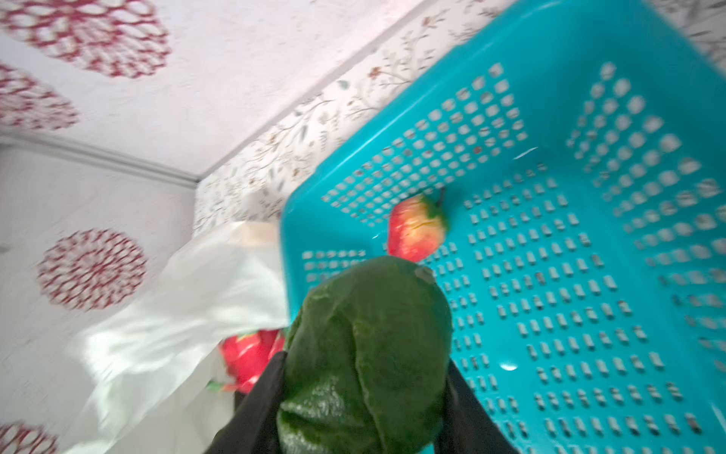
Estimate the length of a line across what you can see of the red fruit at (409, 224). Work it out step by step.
True size: about 5.1 cm
Endpoints: (390, 219), (445, 236)
Size in the image = sqrt((445 - 390)^2 + (236 - 219)^2) = 58 px
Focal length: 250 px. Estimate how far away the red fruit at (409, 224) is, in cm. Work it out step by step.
Distance = focal length * true size / size in the image = 250 * 5.1 / 58 = 22.0 cm
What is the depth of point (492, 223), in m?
0.22
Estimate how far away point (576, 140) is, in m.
0.18
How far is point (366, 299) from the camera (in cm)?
8.0
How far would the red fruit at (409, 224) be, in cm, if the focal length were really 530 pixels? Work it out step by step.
Distance = focal length * true size / size in the image = 530 * 5.1 / 58 = 46.6 cm
